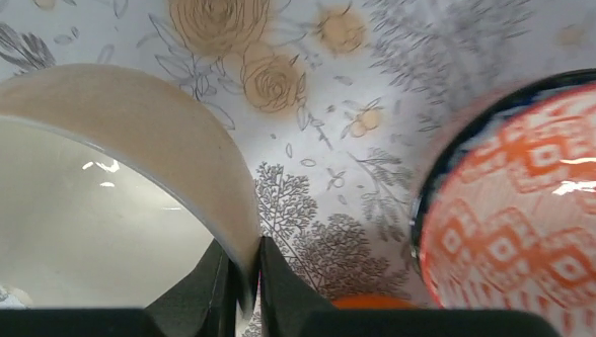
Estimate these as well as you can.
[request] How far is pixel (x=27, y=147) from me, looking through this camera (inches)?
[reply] ~6.2 inches.
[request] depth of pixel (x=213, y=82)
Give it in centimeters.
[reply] ~20.7 centimeters.
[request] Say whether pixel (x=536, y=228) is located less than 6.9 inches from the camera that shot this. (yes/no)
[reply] No.
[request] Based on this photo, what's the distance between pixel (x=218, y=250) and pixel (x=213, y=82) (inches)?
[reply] ~4.3 inches.
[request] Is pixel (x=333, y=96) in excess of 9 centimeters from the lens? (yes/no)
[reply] Yes.
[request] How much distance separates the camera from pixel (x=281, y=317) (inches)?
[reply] ~3.0 inches.
